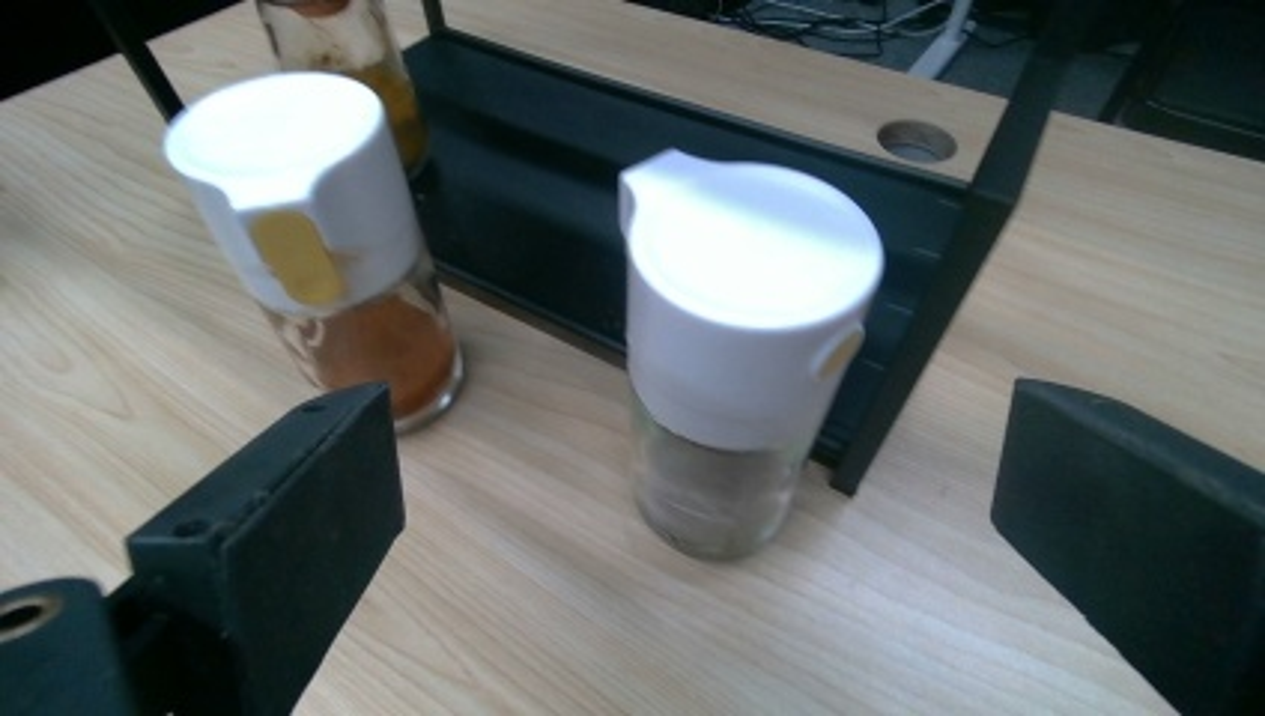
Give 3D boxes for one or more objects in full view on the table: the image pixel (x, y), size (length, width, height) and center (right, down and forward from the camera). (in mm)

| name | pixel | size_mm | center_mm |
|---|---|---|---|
| white lidded glass jar | [753, 287] | [60, 55, 131] | [26, 14, 201] |

